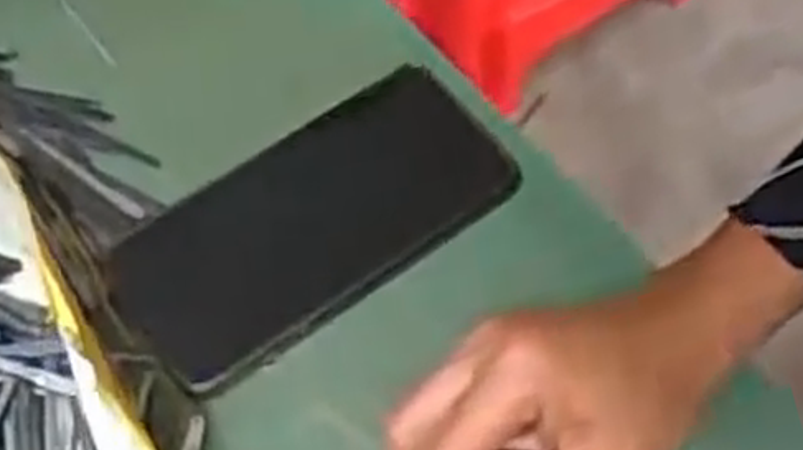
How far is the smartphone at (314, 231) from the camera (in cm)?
49.1
